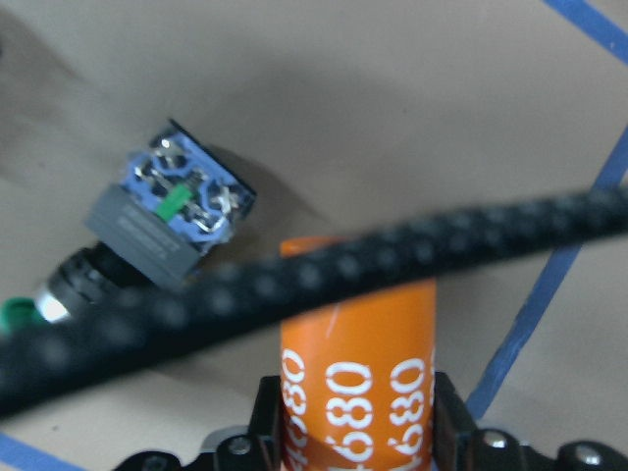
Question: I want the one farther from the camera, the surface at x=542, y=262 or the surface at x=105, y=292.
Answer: My answer is the surface at x=542, y=262.

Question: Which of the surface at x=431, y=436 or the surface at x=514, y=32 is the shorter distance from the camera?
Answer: The surface at x=431, y=436 is nearer the lens.

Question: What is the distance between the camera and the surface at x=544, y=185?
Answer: The camera is 179 mm from the surface at x=544, y=185.

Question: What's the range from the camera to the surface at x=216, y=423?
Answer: Around 172 mm.

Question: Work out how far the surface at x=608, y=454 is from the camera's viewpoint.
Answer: That's 100 mm.

